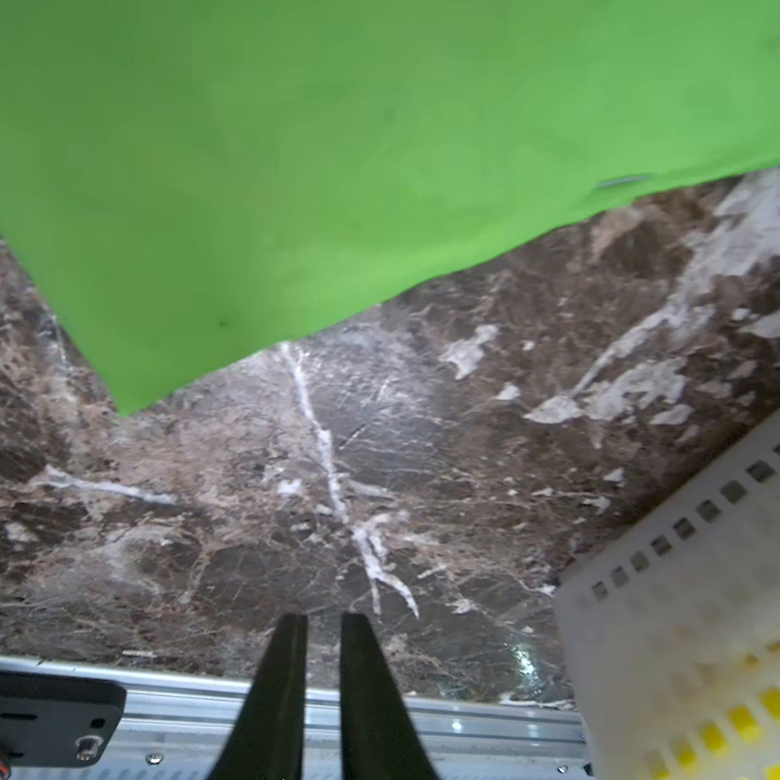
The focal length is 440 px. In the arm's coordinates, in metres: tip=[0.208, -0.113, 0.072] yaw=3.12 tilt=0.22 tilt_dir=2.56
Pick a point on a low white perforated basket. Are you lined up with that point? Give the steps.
Low white perforated basket: at (760, 626)
Going straight down, the gripper lands at: (290, 438)
Gap right in the picture ~ 0.141 m
Gap up in the picture ~ -0.042 m
Picture right, in the arm's axes = (cos(yaw), sin(yaw)) = (cos(3.12), sin(3.12)) = (-1.000, 0.022)
Picture up, in the arm's axes = (-sin(yaw), cos(yaw)) = (-0.022, -1.000)
Move = gap right * picture right + gap up * picture up = 0.141 * (-1.000, 0.022) + (-0.042) * (-0.022, -1.000) = (-0.140, 0.045) m
New position = tip + move = (0.208, -0.113) + (-0.140, 0.045) = (0.068, -0.068) m
Length of the move = sqrt((-0.140)**2 + 0.045**2) = 0.147 m
Lined up (within 0.02 m)? 0.147 >= 0.02, so no
